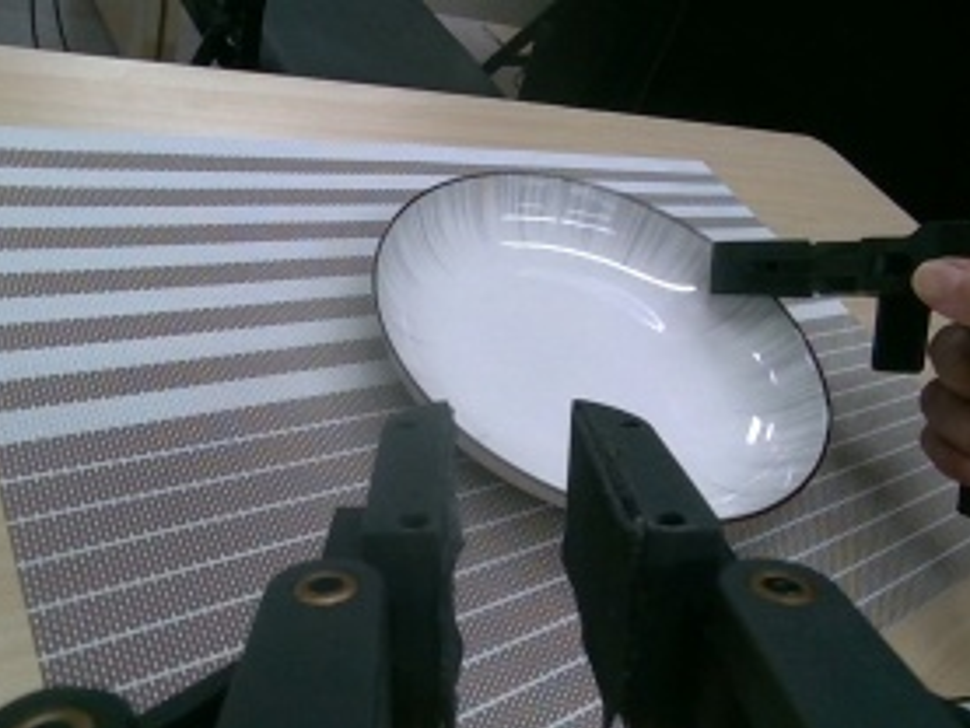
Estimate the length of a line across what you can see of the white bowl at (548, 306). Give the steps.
Actual size ≈ 17.9 cm
Edges: (384, 246), (816, 462)
Size in pixels = √((816 − 384)² + (462 − 246)²) = 483 px
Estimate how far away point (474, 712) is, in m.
0.207
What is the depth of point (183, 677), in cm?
18.5
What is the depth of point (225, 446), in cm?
23.2
